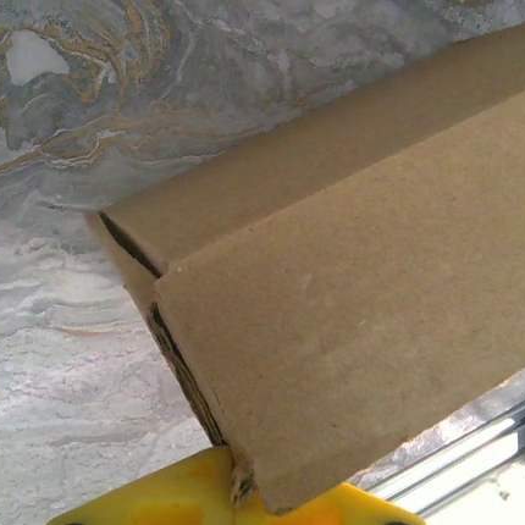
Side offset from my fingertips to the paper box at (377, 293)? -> Around 26 mm to the right.
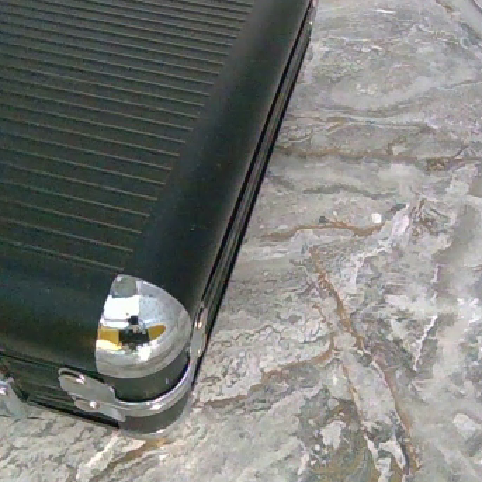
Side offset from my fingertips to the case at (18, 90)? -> Around 64 mm to the left.
